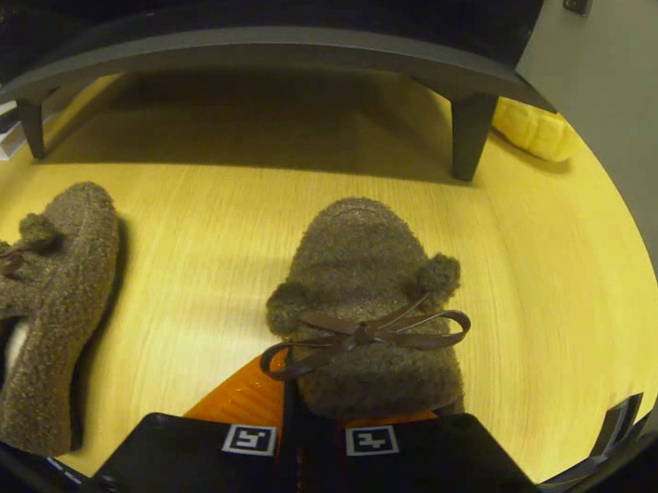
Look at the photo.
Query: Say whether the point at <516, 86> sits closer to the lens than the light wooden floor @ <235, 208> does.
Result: yes
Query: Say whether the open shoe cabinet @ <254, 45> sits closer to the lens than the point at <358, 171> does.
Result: yes
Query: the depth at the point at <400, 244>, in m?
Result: 0.143 metres
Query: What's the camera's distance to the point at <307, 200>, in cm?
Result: 22.2 centimetres
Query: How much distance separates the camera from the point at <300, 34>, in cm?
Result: 13.4 centimetres
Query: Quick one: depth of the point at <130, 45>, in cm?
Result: 12.5 centimetres
